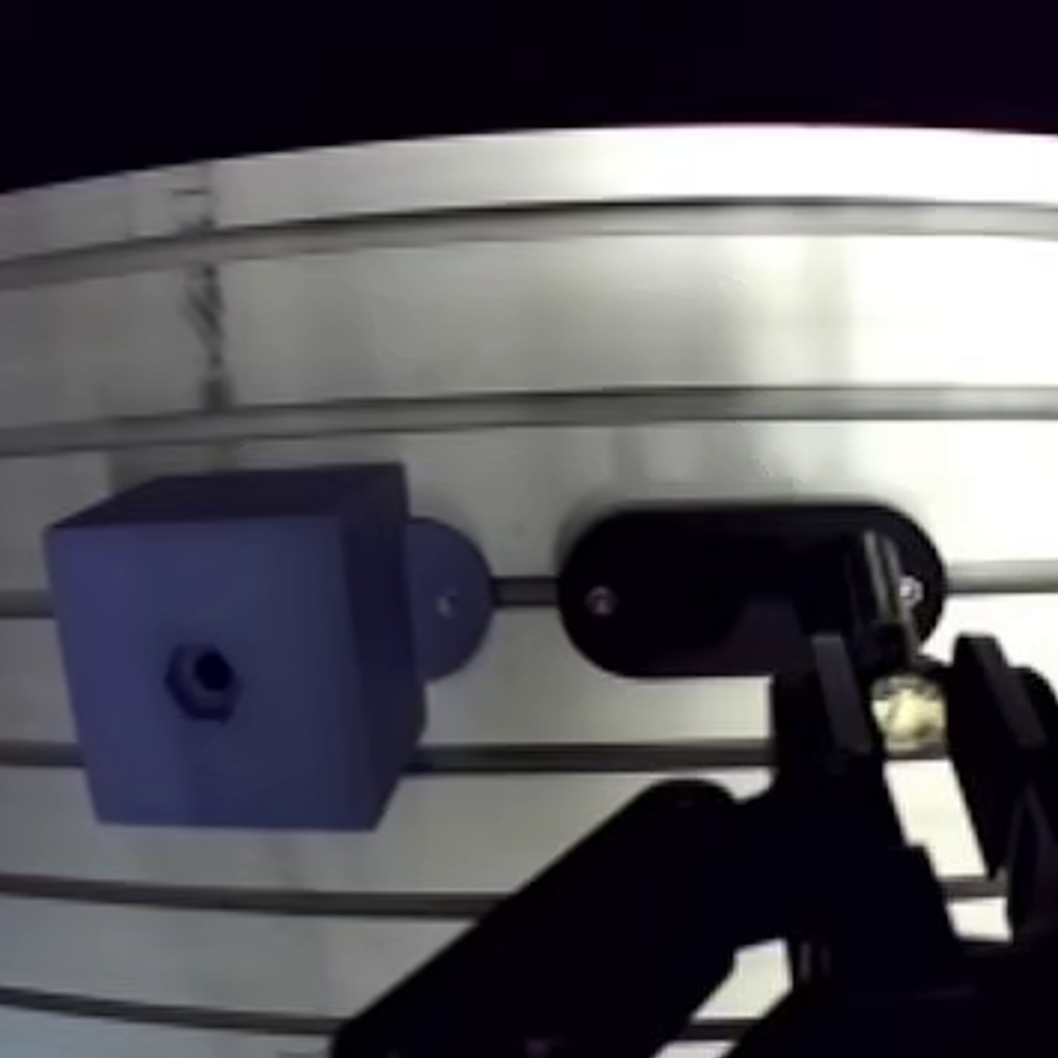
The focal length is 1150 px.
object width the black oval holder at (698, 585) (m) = 0.045
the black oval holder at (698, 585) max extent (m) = 0.104
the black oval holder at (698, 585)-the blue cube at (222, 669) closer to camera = blue cube
